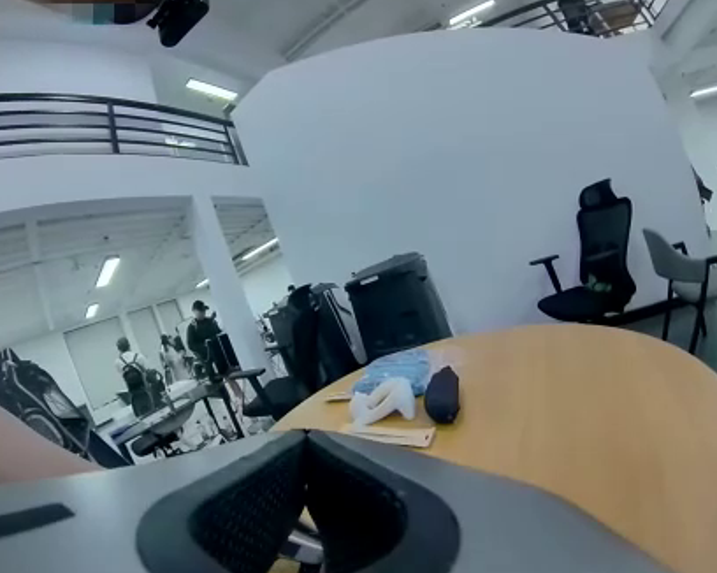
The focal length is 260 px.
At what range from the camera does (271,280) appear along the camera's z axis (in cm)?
508.0

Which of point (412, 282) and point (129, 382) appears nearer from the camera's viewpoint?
point (412, 282)

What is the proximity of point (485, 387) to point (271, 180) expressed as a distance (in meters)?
2.878

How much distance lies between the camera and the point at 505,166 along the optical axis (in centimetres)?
189.1

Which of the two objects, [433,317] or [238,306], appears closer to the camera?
[433,317]

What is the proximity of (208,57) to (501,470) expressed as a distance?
4873mm

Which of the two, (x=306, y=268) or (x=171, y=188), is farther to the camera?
(x=306, y=268)

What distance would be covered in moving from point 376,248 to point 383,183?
58.0 cm

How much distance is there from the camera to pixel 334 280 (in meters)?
2.664

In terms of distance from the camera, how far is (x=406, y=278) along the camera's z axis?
169.6 cm

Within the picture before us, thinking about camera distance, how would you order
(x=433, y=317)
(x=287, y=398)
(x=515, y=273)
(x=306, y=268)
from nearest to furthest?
1. (x=287, y=398)
2. (x=433, y=317)
3. (x=515, y=273)
4. (x=306, y=268)

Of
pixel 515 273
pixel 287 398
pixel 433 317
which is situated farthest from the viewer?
pixel 515 273

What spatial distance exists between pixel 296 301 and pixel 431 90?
2058 millimetres

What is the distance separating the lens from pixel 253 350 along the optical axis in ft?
7.446

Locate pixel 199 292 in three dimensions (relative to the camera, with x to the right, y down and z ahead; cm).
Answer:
(-355.1, 12.2, 528.0)

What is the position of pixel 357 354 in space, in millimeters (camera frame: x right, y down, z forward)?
(-1, 586, 2264)

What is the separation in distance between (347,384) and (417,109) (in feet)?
7.376

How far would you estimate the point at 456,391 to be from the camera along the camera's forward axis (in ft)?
1.721

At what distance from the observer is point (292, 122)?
2501mm

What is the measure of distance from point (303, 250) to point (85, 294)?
3.815 m

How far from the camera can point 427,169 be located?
2121 mm

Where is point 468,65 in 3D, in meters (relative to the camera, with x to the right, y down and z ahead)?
(0.964, -1.804, 1.810)

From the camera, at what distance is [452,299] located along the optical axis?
222.7 cm
